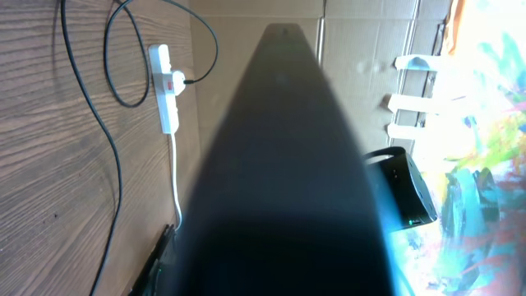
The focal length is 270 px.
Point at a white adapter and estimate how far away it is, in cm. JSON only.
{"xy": [168, 79], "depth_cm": 59.0}
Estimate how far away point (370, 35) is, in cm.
91.3
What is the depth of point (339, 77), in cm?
96.5
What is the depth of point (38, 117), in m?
0.293
